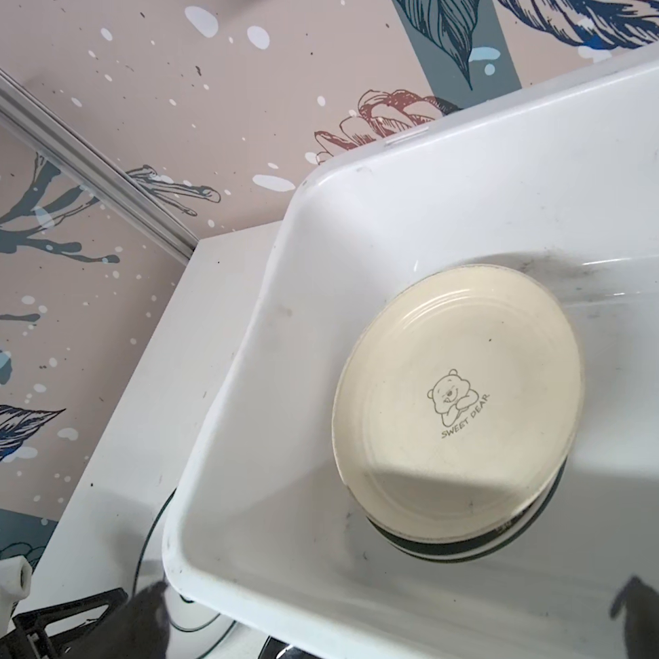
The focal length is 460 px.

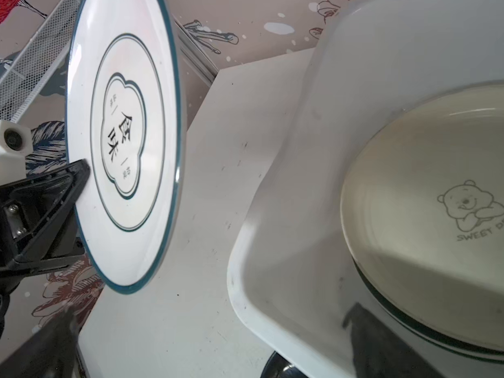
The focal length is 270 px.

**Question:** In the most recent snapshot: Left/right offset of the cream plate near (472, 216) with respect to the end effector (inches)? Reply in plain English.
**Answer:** Maybe 8 inches right.

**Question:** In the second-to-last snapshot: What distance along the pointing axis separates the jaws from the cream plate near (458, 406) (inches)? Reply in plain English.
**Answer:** 9 inches forward.

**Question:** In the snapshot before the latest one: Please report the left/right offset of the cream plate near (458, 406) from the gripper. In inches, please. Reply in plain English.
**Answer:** Probably 2 inches right.

